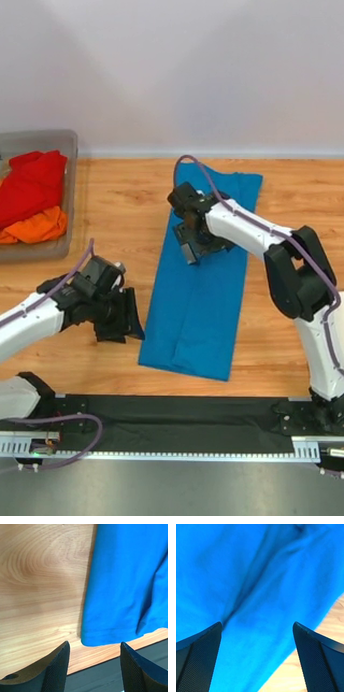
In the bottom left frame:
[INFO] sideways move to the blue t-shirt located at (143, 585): right: 5.9 cm
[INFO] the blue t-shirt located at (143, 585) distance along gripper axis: 8.4 cm
